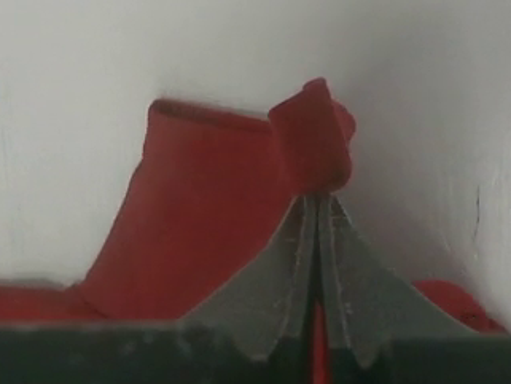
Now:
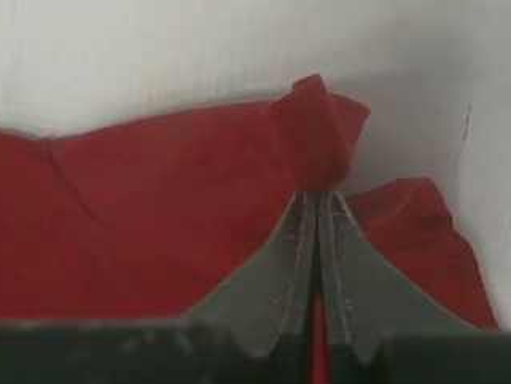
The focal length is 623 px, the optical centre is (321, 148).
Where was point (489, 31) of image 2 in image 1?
[484, 117]
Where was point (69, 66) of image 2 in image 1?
[74, 205]
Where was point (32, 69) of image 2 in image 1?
[37, 213]
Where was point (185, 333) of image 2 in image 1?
on the gripper
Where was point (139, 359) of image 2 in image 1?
on the gripper
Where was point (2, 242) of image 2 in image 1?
out of view
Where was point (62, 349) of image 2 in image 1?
on the gripper
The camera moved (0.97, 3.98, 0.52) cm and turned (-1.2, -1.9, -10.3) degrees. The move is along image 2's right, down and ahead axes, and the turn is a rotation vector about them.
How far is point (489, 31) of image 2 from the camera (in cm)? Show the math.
In image 1: (484, 117)
Lens distortion: small
Without the rotation = (484, 117) rotated by (1.2, 1.9, 10.3) degrees = (510, 135)
Disparity in y = 135 - 31 = 104 px
Pixels from centre = 135 - 148 = -13 px
Depth = (focal length * move down - pixels from centre * move ahead) / disparity = (623 * 3.98 - (-13) * 0.52) / 104 = (2479.54 - (-6.76)) / 104 = 2486.3 / 104 = 23.9 cm
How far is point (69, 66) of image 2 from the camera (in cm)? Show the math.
In image 1: (74, 205)
Lens distortion: small
Without the rotation = (74, 205) rotated by (1.2, 1.9, 10.3) degrees = (93, 149)
Disparity in y = 149 - 66 = 83 px
Pixels from centre = 149 - 148 = 1 px
Depth = (focal length * move down - pixels from centre * move ahead) / disparity = (623 * 3.98 - 1 * 0.52) / 83 = (2479.54 - 0.52) / 83 = 2479.02 / 83 = 29.9 cm
